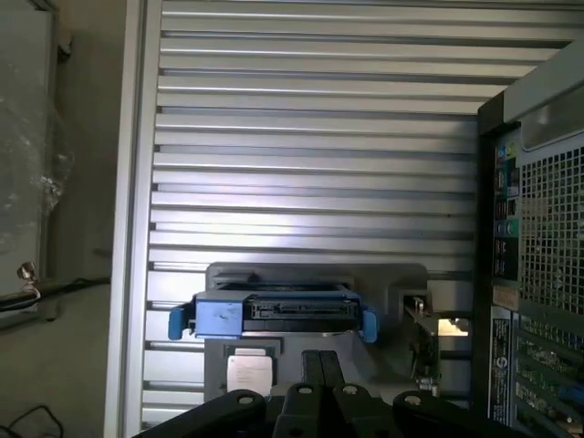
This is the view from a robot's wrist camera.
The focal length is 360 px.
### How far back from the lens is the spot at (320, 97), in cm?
36.3 cm.

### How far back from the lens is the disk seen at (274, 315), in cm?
20.1 cm.

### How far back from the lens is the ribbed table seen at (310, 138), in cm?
36.2 cm.

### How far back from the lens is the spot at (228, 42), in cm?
37.0 cm.

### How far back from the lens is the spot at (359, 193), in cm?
35.8 cm.

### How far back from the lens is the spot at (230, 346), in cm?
33.8 cm.

